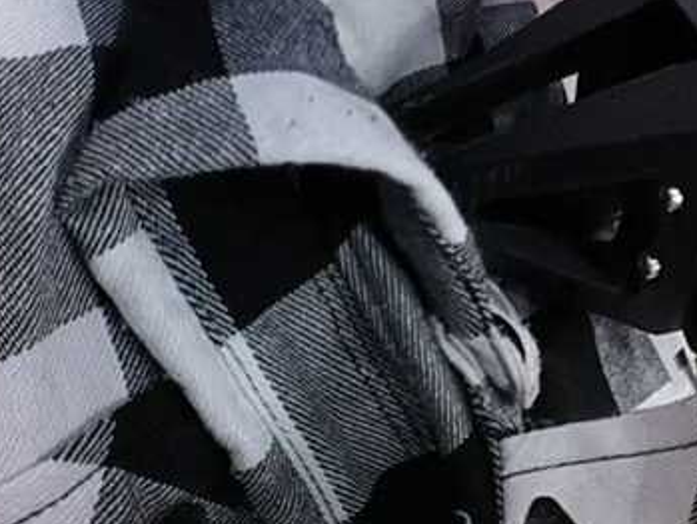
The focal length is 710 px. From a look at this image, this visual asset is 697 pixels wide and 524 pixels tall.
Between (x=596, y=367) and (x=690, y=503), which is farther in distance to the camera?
(x=596, y=367)

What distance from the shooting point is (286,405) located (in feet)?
0.355

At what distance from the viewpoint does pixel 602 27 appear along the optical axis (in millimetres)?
139

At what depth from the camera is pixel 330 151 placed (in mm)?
95

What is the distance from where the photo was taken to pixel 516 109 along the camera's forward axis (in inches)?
6.03

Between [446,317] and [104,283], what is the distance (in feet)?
0.182

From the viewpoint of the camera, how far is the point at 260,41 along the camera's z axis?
0.333 ft

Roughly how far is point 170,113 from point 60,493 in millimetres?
52

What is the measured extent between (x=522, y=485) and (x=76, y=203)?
0.084m

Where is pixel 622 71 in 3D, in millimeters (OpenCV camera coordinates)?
(62, -42, 147)

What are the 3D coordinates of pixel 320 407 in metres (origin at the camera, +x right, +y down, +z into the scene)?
(-0.004, 0.023, 0.112)

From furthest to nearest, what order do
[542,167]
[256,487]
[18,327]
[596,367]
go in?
[596,367] → [542,167] → [256,487] → [18,327]

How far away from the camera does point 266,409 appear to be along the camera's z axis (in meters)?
0.106

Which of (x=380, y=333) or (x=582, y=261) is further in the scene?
(x=582, y=261)

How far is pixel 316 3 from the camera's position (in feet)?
0.386

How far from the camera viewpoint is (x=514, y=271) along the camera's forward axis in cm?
14.8

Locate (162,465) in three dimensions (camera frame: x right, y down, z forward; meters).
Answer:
(-0.026, 0.029, 0.094)

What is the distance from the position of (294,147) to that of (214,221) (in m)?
0.020

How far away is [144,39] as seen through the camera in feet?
0.344

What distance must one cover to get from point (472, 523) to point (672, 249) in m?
0.068

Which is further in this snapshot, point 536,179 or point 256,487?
point 536,179

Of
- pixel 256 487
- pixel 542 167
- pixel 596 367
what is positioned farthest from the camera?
pixel 596 367

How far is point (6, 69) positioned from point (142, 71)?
0.068 ft
